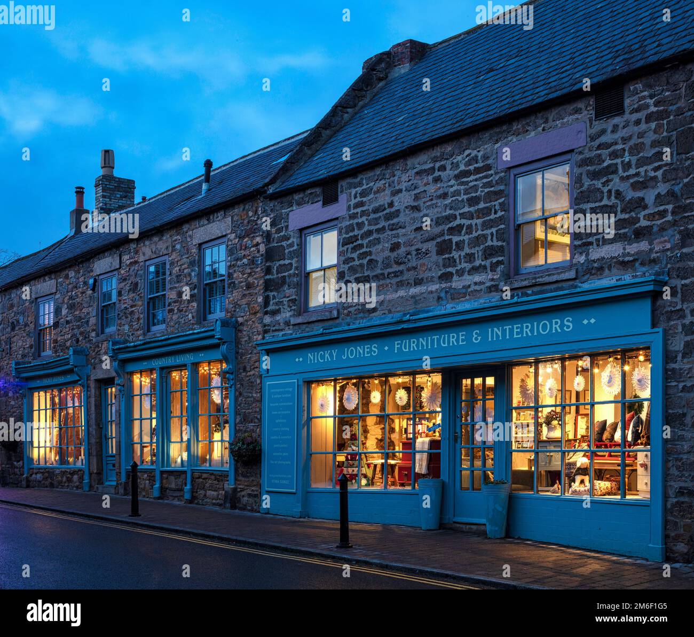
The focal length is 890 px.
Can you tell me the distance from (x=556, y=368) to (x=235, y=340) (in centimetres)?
786

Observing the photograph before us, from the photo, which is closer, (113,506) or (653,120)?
(653,120)

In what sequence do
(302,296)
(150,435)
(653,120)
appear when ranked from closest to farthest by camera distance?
(653,120) → (302,296) → (150,435)

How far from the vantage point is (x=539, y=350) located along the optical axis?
11961mm

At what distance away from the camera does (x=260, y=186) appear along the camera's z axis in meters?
17.5

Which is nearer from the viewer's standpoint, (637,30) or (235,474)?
(637,30)

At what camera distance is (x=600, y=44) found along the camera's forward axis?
500 inches

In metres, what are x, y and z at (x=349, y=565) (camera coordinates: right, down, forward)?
(0.03, 2.91, 10.47)

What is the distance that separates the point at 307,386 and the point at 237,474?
9.26 feet

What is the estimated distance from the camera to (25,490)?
2438cm

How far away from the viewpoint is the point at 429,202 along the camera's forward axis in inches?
553

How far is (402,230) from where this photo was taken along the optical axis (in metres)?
14.5

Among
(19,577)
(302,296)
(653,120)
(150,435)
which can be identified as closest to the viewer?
(19,577)

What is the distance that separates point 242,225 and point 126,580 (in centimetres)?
1018

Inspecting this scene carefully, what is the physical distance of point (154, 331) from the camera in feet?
68.8

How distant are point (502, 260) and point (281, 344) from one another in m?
5.25

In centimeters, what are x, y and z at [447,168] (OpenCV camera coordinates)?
(156, -233, 1380)

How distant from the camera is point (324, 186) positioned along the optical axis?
1620cm

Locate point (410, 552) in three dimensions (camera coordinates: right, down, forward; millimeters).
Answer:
(790, 2924, 11109)

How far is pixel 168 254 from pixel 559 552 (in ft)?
40.6

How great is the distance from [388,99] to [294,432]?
267 inches

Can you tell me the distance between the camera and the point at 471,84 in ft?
49.3

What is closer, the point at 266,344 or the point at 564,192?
the point at 564,192
